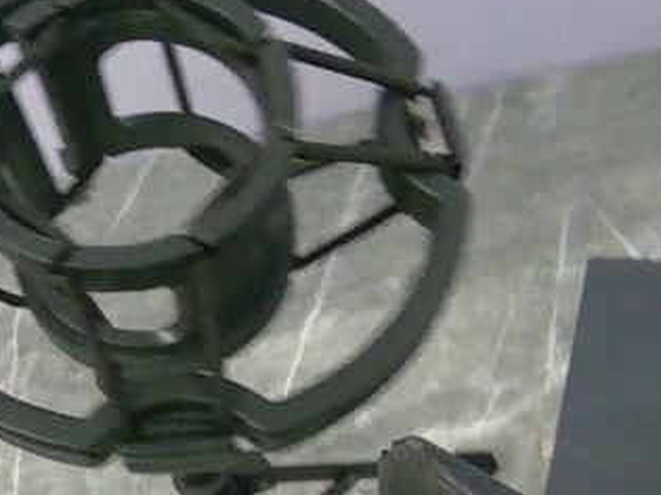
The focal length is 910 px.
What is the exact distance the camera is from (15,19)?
15.5cm

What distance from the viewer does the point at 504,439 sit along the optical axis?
0.409 meters

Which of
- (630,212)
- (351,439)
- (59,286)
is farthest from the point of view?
(630,212)

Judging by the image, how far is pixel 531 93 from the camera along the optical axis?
54.4 cm

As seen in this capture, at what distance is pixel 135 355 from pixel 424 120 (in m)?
0.060

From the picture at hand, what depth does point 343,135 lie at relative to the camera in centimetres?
55.8

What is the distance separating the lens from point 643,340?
376mm

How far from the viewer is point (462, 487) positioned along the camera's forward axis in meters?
0.117

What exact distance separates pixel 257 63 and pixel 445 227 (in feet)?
0.124

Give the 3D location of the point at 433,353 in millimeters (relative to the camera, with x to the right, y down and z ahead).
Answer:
(47, 51, 446)

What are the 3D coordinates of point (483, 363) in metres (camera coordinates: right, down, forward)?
(0.068, 0.054, 0.436)

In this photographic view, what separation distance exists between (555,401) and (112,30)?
0.312m

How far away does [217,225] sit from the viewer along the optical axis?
122mm

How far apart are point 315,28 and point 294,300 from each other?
32.9 cm

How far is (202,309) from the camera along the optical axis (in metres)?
0.127

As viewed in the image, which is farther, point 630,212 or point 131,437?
point 630,212

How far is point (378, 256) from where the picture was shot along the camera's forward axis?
0.493m

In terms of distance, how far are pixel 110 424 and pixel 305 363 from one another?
33.5 cm

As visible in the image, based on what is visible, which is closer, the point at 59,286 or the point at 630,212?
the point at 59,286

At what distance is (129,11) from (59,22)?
1.2 centimetres

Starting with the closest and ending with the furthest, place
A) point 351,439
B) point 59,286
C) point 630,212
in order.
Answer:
point 59,286
point 351,439
point 630,212

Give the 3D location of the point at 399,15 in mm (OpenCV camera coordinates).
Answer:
(35, -127, 535)
